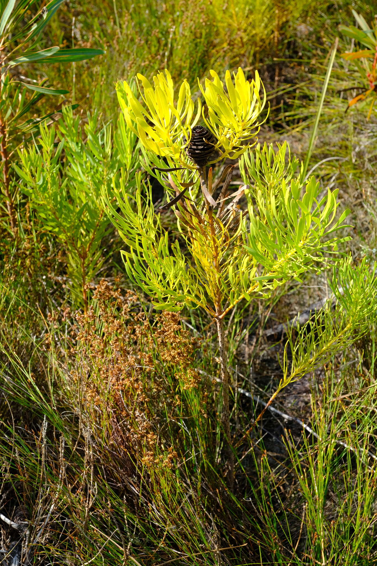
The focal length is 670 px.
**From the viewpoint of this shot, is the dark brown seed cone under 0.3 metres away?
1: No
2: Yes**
1

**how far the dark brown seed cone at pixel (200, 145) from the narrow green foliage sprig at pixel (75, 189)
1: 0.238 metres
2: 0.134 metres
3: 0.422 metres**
3

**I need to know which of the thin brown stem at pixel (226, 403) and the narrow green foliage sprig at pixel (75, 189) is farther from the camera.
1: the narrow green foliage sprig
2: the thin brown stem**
1

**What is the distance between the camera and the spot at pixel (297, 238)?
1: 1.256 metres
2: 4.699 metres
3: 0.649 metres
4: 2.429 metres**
3

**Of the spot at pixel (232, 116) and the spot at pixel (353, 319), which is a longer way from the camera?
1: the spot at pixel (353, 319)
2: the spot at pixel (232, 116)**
1

